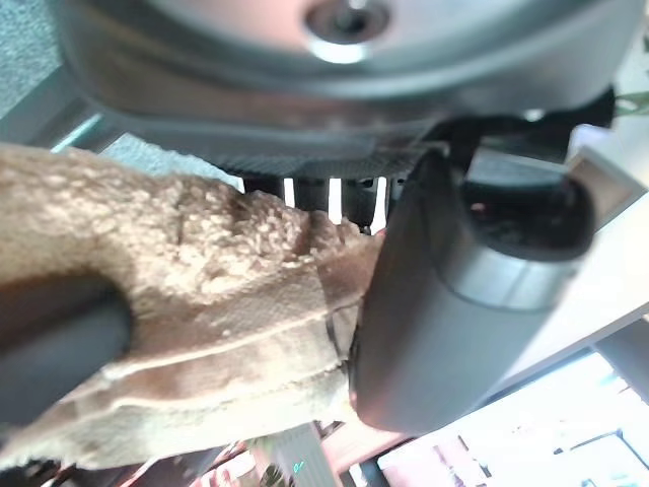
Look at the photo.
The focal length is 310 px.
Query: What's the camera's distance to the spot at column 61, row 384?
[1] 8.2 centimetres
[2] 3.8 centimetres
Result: [1] 8.2 centimetres
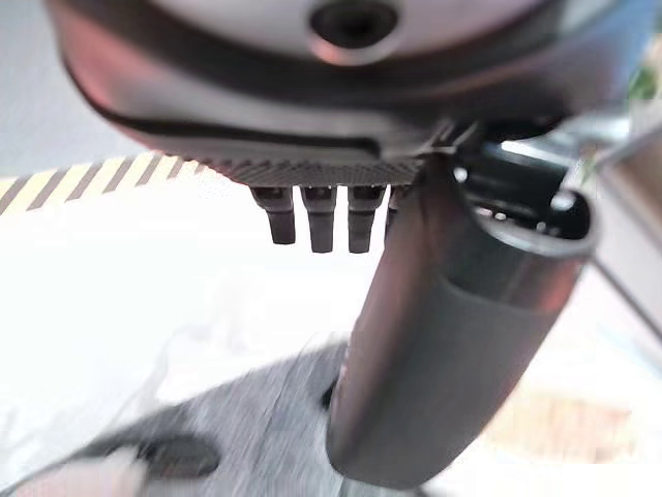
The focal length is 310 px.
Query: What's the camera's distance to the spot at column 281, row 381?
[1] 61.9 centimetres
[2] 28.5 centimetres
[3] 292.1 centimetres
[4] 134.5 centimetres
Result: [1] 61.9 centimetres
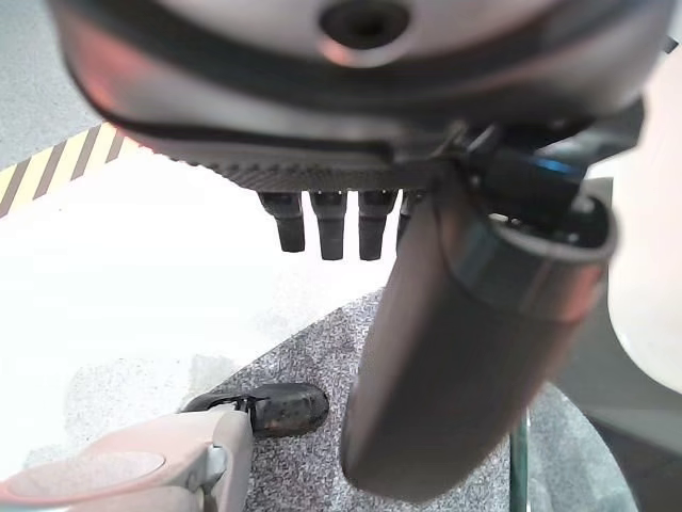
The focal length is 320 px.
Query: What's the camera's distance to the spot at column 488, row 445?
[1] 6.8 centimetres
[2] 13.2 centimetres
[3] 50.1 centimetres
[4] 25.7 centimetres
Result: [1] 6.8 centimetres
